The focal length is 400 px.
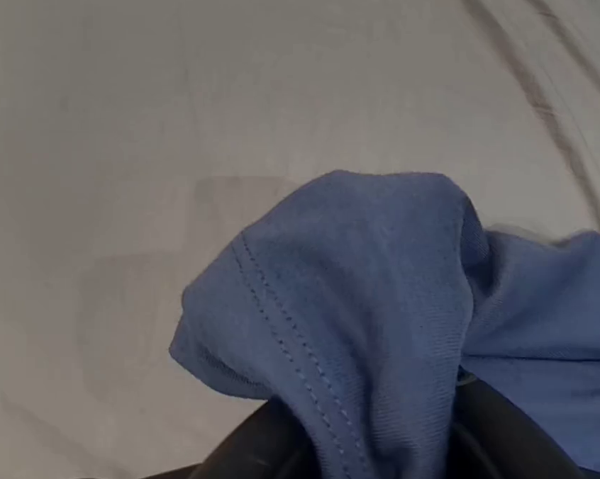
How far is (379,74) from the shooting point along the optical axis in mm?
206

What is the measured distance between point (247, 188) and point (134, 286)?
7.5 centimetres

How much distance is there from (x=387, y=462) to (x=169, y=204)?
0.519ft

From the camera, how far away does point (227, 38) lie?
0.214 metres

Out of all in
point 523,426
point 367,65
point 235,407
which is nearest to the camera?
point 523,426

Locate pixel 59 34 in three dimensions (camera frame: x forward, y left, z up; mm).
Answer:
(220, 168, 125)

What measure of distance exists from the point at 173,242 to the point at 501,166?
0.174 metres

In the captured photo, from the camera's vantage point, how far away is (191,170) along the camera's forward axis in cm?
20.1

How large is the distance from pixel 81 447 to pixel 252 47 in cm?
23.5

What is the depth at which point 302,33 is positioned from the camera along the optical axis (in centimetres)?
21.3

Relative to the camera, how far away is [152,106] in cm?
20.8

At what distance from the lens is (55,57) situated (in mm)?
217

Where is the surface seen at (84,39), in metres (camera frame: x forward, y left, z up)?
(0.219, 0.145, 0.119)

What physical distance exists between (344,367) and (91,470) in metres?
0.178

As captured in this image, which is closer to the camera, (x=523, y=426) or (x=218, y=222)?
(x=523, y=426)

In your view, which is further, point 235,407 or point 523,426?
point 235,407

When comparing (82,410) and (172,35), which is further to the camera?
(172,35)

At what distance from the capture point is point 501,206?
190 millimetres

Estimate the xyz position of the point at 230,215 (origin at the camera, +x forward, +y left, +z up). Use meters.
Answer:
(0.196, 0.034, 0.011)

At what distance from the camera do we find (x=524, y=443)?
0.061 meters

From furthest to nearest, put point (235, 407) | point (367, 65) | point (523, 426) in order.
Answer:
point (367, 65)
point (235, 407)
point (523, 426)

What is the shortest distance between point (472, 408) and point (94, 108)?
0.758ft

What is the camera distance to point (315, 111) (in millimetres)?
204
